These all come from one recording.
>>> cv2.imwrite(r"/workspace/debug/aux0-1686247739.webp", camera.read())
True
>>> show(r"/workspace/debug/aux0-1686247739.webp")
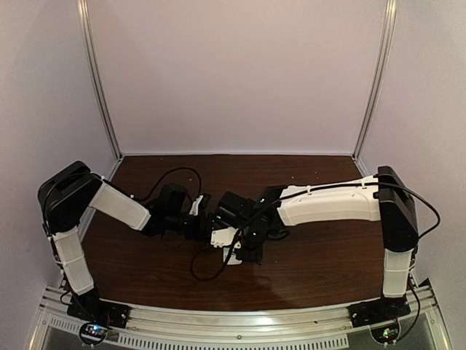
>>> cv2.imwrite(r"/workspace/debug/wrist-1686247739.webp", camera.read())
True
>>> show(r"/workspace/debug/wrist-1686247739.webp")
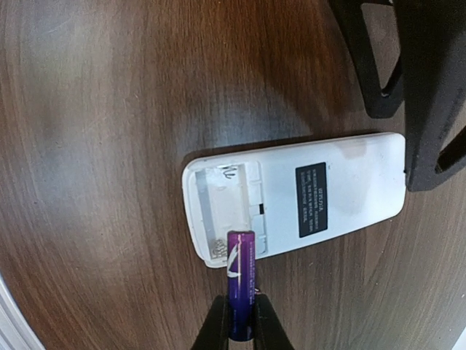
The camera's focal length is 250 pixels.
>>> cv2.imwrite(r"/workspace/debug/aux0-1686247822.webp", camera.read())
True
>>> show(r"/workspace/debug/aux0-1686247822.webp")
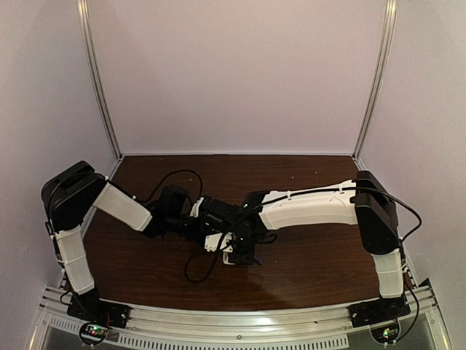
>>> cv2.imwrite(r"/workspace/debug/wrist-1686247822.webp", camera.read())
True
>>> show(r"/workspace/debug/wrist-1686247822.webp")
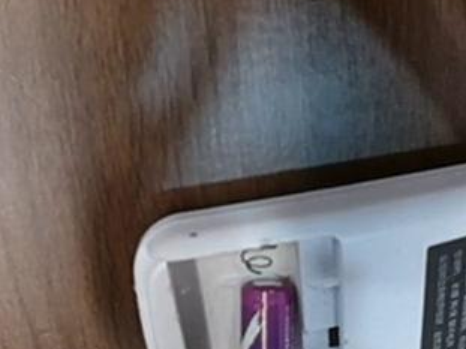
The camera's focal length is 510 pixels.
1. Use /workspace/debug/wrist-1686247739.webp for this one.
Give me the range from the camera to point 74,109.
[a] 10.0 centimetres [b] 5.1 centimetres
[a]
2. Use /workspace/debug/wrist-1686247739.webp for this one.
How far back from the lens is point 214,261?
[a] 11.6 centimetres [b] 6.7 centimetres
[a]
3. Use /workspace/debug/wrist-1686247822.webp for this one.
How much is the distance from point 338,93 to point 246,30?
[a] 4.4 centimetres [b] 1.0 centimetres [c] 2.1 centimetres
[c]
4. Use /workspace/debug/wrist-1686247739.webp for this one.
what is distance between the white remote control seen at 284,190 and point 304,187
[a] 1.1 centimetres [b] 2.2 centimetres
[a]
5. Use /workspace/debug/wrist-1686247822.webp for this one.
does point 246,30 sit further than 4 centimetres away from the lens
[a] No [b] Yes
[b]
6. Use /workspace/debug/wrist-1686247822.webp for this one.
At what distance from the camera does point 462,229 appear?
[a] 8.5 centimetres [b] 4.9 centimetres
[a]
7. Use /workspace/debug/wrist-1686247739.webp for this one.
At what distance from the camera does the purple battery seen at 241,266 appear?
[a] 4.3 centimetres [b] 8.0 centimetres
[b]
